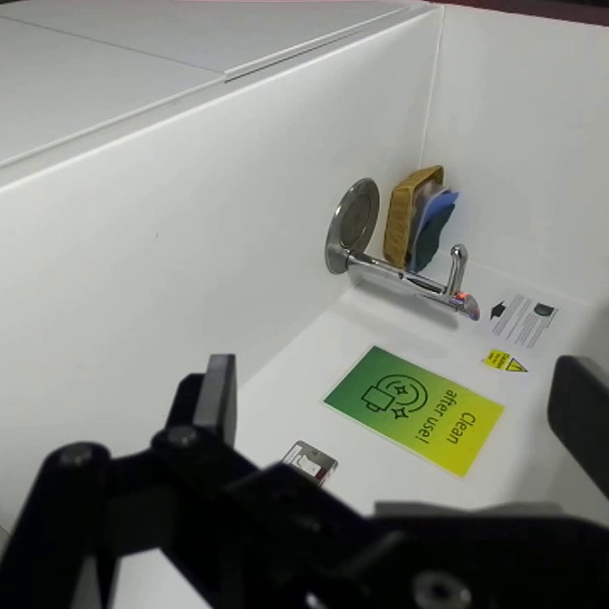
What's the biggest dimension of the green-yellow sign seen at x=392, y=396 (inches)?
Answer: 11.3 in
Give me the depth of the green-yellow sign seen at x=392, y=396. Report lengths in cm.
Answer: 114.4 cm
